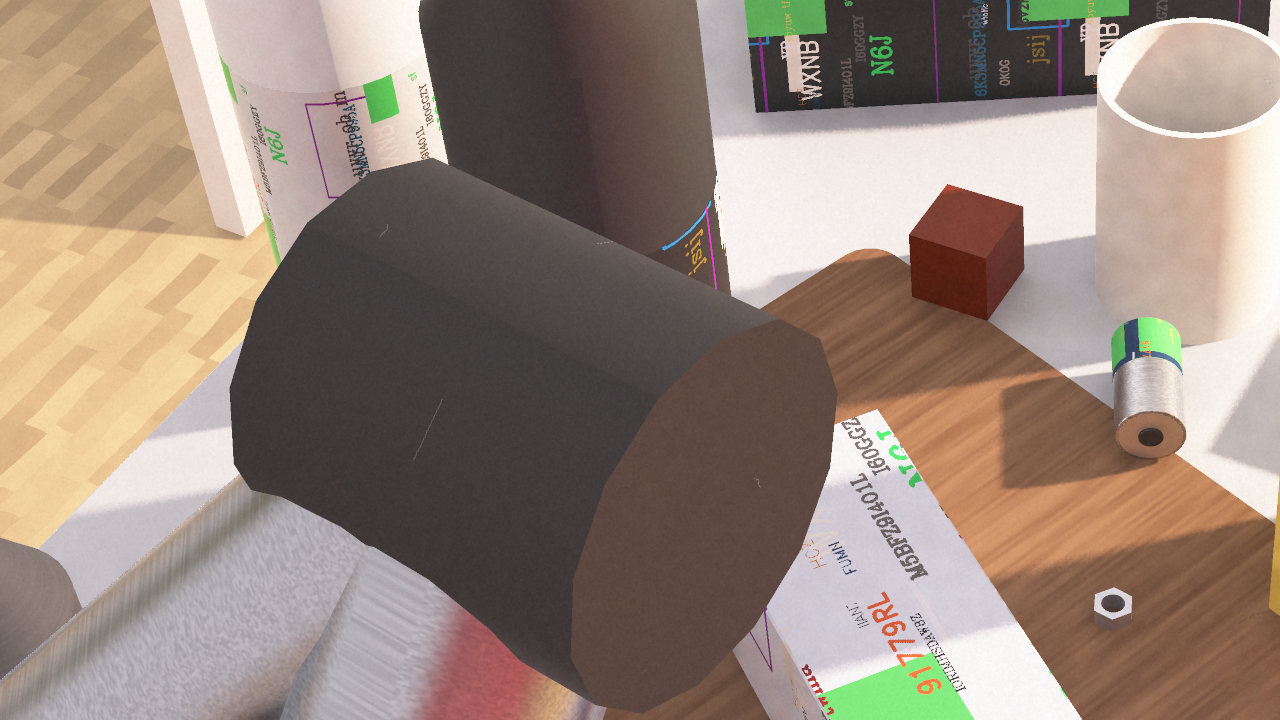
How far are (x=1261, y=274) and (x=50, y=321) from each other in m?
1.29

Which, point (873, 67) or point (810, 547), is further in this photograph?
point (873, 67)

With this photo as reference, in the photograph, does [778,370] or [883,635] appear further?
[883,635]

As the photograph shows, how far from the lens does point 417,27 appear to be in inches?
37.52

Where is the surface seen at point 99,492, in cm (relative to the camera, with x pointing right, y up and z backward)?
(-21.0, -5.2, -103.9)

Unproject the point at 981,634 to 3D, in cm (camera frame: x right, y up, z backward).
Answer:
(10.9, -8.7, -85.0)

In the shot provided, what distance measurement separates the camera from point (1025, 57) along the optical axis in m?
1.13

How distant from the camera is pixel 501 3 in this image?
0.81 m

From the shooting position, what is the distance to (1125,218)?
1.00 meters

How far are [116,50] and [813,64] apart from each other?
52.41 inches

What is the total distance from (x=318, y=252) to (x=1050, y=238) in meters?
0.52

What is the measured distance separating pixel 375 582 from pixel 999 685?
0.28 metres

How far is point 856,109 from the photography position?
1.16 metres

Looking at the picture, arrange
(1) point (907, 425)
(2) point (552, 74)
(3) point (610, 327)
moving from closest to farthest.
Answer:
(3) point (610, 327) → (2) point (552, 74) → (1) point (907, 425)

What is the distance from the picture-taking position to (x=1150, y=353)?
99.2 centimetres

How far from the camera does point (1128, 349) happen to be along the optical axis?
1.00m

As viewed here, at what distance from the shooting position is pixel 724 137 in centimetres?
115.3
